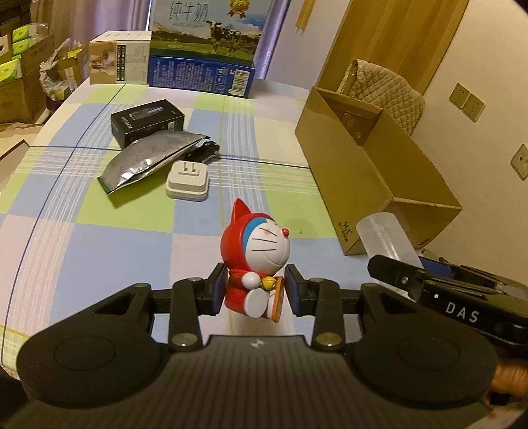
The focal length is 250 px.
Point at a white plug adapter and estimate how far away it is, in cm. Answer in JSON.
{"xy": [187, 183], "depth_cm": 34.9}
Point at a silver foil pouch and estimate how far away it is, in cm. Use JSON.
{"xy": [148, 162], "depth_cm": 33.5}
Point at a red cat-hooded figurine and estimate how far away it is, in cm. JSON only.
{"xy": [259, 264], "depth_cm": 13.8}
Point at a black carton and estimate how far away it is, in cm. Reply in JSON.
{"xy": [147, 120], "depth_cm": 39.5}
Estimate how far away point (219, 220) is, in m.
0.355
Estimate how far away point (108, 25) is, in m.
1.043
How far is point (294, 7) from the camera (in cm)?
102.0
